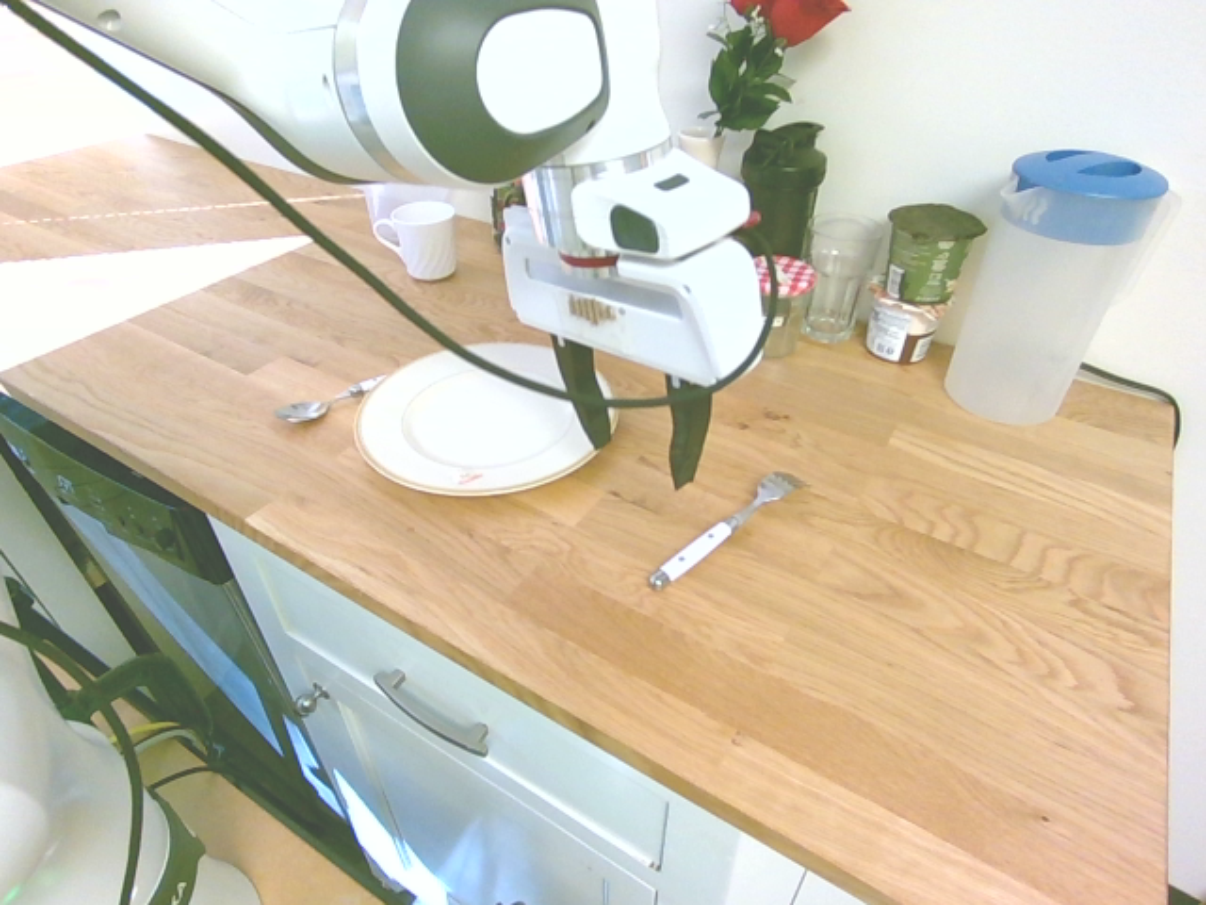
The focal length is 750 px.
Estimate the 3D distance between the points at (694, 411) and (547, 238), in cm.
13.8
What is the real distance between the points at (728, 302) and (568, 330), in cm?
14.1
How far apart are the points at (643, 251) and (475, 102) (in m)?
0.13
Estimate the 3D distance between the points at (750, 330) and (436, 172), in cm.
18.3
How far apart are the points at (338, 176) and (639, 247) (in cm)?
16.4
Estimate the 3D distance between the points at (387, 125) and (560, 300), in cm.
18.7
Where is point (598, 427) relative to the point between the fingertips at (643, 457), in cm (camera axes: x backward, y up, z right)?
-1.6, 2.2, -3.3
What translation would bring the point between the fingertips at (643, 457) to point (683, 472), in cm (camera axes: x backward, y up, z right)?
4.4, -1.0, 2.4
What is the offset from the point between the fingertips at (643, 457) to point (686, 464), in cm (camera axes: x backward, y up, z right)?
4.6, -0.5, 2.6
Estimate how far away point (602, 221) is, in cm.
39.7
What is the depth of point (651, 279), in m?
0.42
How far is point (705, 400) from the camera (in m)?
0.47
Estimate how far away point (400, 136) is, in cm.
32.2
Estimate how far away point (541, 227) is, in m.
0.43
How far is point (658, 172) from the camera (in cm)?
39.9
